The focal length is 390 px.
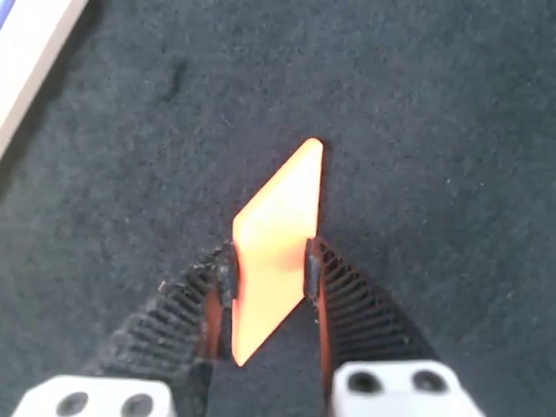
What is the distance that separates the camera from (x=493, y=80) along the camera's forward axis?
11.9 centimetres

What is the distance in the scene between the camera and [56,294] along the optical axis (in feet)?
0.415

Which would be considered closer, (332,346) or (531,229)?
(332,346)

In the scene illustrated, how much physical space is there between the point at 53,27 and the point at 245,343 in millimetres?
106

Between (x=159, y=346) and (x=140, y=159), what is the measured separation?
5.5 cm

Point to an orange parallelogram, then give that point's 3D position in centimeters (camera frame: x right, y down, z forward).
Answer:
[277,241], at (0.1, 1.2, 12.3)

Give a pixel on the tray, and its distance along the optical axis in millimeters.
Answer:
(27, 51), 101 millimeters

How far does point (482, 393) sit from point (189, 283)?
0.413 ft

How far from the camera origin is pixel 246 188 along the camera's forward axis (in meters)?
0.122

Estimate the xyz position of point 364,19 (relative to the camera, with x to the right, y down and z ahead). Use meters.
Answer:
(0.026, -0.051, 0.111)

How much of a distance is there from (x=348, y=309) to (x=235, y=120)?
0.061 metres

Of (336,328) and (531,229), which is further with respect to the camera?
(531,229)

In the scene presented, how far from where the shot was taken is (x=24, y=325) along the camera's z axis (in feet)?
0.422

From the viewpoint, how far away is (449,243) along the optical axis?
13.4cm

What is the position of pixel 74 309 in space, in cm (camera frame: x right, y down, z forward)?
(-6.4, 3.5, 12.9)

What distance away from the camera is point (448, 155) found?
125 millimetres

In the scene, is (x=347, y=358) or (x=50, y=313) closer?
(x=347, y=358)

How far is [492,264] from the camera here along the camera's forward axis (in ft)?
0.451

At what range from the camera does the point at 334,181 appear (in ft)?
0.406
